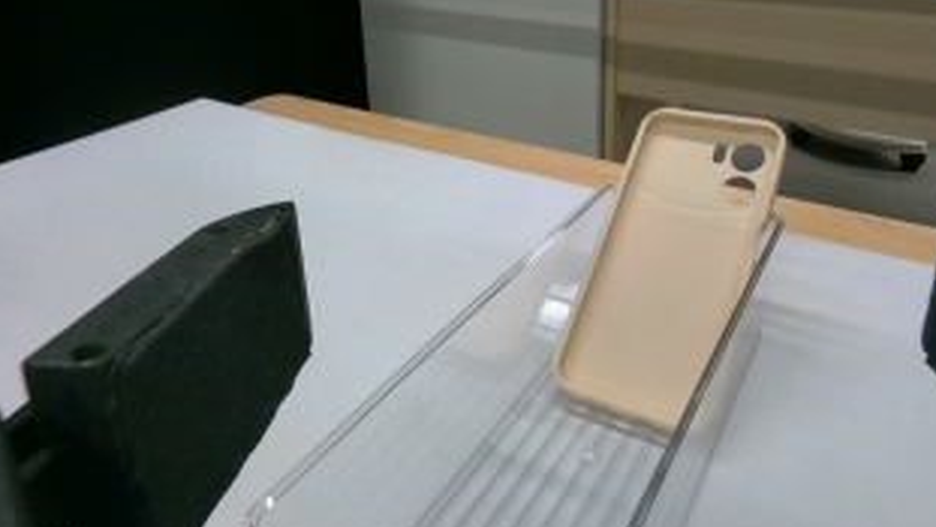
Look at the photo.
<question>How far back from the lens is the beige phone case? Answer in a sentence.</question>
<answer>The z-distance from the camera to the beige phone case is 32.8 cm.</answer>
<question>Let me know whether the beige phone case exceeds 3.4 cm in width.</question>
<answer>Yes</answer>
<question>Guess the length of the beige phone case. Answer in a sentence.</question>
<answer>The longest visible dimension of the beige phone case is 16.8 cm.</answer>
